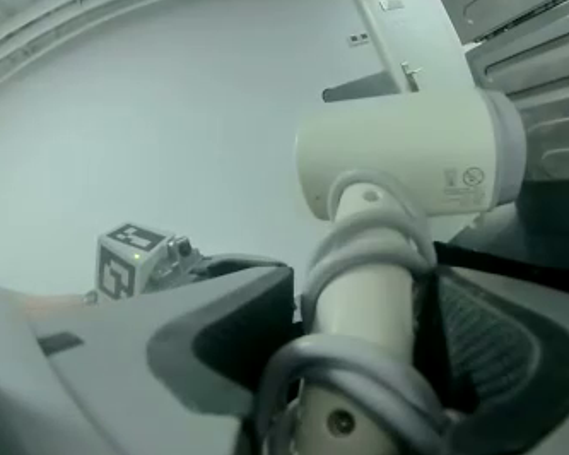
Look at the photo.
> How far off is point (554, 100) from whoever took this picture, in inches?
about 13.0 in
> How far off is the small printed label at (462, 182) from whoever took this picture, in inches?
about 3.7 in
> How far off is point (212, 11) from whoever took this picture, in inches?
about 61.8 in
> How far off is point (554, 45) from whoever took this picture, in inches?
about 10.0 in
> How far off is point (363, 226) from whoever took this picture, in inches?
about 3.8 in
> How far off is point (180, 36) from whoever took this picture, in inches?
about 62.5 in
